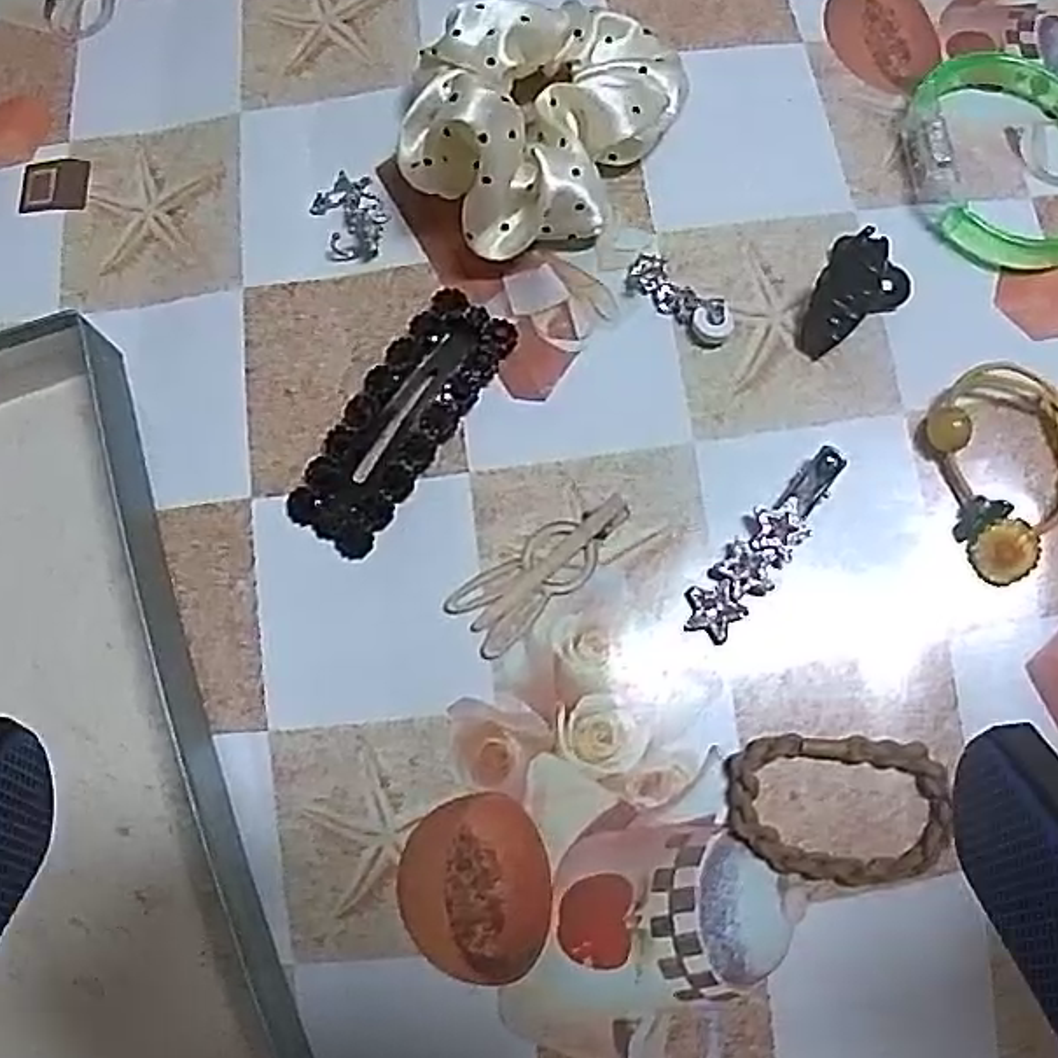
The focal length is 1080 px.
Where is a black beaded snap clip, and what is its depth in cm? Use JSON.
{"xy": [431, 378], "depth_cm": 30.9}
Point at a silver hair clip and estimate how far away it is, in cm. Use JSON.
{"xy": [751, 560], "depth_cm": 29.4}
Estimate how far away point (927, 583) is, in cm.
28.8
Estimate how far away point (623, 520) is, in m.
0.299
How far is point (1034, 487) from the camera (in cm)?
29.4
